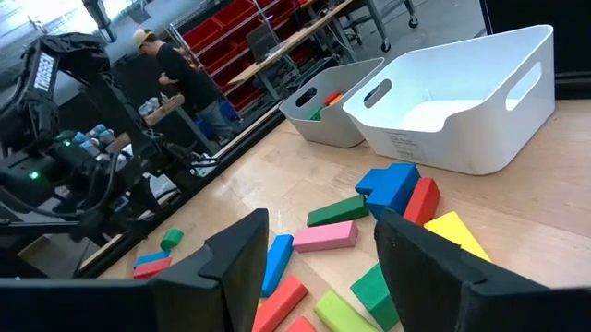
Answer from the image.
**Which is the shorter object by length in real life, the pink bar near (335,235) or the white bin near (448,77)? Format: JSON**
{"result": "pink bar"}

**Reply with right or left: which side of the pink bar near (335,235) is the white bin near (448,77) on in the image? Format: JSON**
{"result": "right"}

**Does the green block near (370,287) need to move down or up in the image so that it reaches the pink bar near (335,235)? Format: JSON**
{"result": "up"}

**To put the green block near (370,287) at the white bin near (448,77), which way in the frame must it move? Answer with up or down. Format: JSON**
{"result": "up"}

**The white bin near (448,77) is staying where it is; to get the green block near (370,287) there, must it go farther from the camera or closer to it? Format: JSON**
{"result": "farther"}

